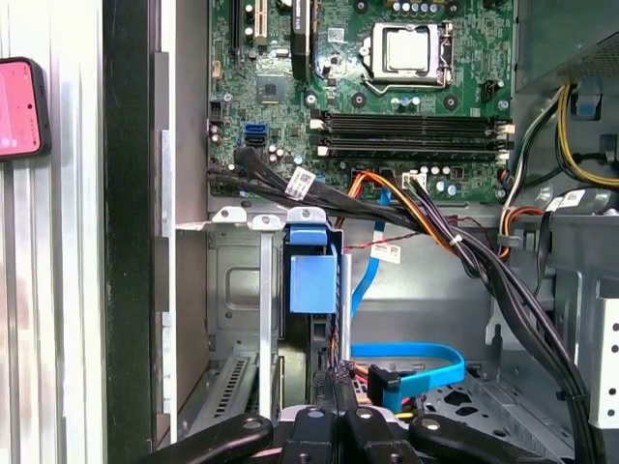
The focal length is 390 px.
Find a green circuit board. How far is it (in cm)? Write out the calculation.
Location: (254, 89)
Opposite edges: (210, 97), (509, 101)
Size in the image = sqrt((509 - 210)^2 + (101 - 97)^2) = 299 px
Physical size ≈ 24.2 cm
Depth = focal length * physical size / size in the image = 390 * 24.2 / 299 = 31.6 cm
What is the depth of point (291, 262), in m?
0.172
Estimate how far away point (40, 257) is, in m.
0.327
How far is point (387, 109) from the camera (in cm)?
30.8
